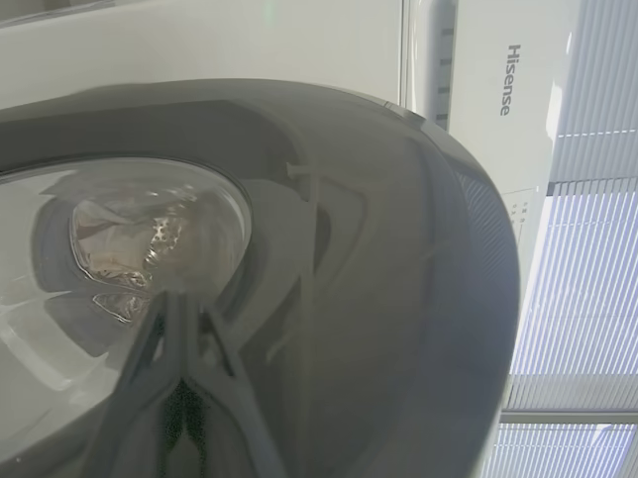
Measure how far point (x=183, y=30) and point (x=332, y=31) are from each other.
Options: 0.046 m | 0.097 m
0.097 m

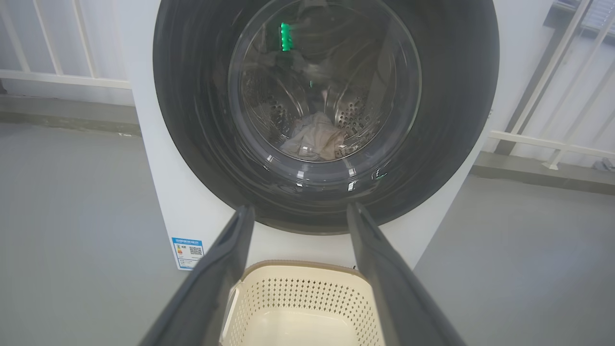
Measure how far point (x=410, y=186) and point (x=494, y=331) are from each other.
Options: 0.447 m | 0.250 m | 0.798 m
0.447 m

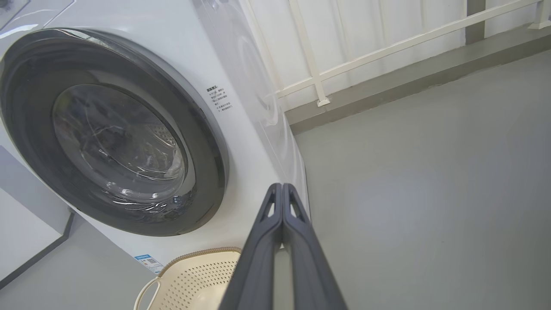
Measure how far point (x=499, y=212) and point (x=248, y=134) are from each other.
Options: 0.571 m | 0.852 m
0.571 m

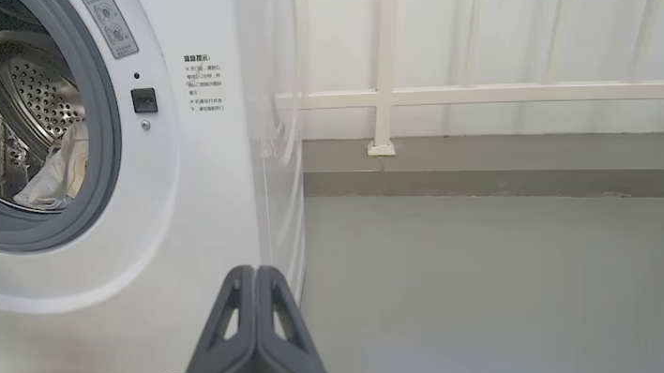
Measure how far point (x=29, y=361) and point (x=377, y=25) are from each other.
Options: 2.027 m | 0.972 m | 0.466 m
0.972 m

